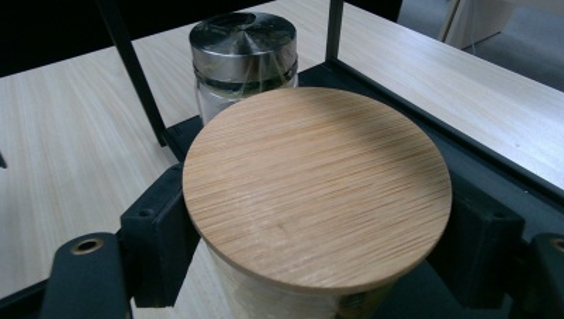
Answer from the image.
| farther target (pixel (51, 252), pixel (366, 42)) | Pixel (366, 42). |
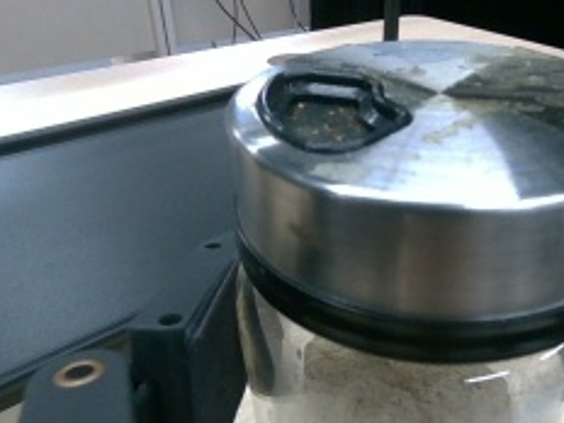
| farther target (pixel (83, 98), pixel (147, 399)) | Pixel (83, 98). |
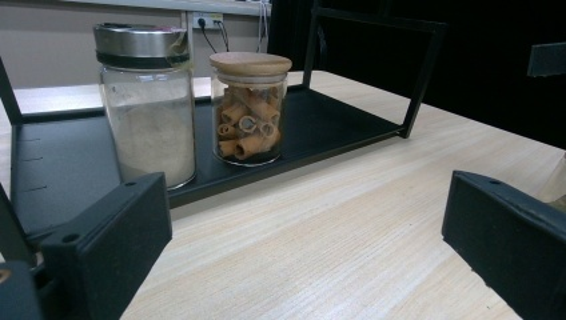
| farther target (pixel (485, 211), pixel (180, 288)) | Pixel (180, 288). |
